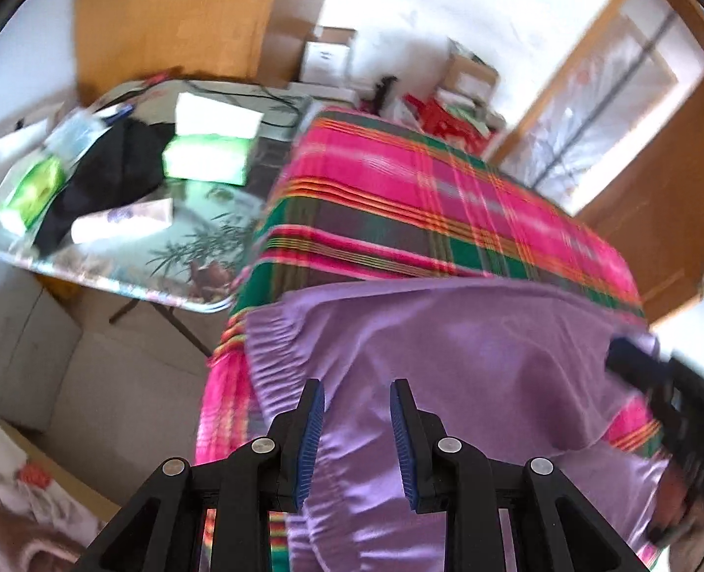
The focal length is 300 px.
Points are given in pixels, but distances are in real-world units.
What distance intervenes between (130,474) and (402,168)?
97.2 cm

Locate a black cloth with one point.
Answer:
[111,168]

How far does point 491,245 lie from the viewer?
1.061ft

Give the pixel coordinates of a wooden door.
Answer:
(682,192)

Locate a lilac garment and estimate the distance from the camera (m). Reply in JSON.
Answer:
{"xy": [460, 355], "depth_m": 0.220}

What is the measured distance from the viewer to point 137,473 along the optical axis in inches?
22.25

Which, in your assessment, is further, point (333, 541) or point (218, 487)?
point (333, 541)

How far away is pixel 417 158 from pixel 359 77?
3.337ft

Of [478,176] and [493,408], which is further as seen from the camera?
[478,176]

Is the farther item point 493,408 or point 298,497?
point 493,408

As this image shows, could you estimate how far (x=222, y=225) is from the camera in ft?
1.243

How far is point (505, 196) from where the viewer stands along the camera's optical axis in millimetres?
402

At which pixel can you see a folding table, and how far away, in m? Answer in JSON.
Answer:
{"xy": [190, 266], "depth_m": 0.335}

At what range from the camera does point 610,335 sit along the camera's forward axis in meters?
0.316

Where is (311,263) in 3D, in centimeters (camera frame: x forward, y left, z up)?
(23.2, 3.1, 1.7)

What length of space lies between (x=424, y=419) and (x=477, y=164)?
1.475 ft

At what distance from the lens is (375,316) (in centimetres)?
21.0

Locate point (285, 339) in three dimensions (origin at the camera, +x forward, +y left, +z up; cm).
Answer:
(18.0, 4.0, -3.2)

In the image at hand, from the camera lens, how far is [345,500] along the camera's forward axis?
0.145 metres

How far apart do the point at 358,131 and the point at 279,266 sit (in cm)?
24.1

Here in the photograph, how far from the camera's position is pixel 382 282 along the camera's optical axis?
0.719ft
